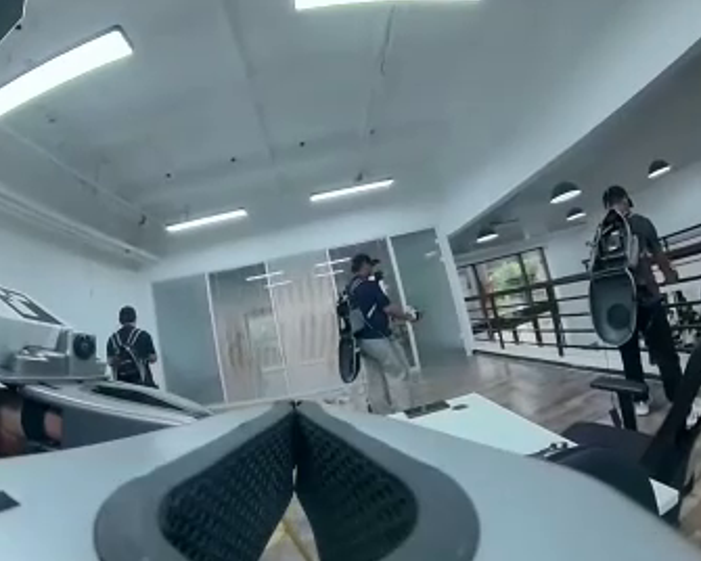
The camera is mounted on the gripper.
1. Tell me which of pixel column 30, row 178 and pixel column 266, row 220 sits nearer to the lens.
pixel column 30, row 178
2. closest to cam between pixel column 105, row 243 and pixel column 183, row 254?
pixel column 105, row 243
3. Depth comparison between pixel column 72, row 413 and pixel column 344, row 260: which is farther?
pixel column 344, row 260
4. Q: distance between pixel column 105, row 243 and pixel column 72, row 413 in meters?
4.65
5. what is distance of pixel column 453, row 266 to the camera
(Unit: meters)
5.50
